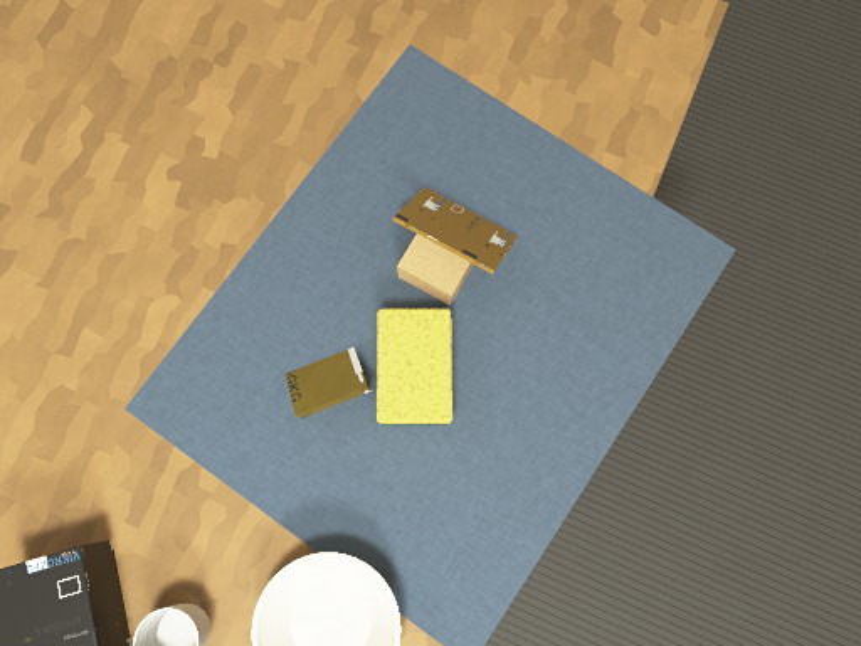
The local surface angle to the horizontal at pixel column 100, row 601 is 90 deg.
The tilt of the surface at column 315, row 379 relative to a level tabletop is 38 deg.
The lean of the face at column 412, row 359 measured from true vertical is 90 deg.
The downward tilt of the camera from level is 78 deg.
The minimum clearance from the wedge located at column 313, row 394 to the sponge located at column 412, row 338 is 0.8 cm.
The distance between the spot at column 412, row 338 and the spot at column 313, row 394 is 10.9 cm.
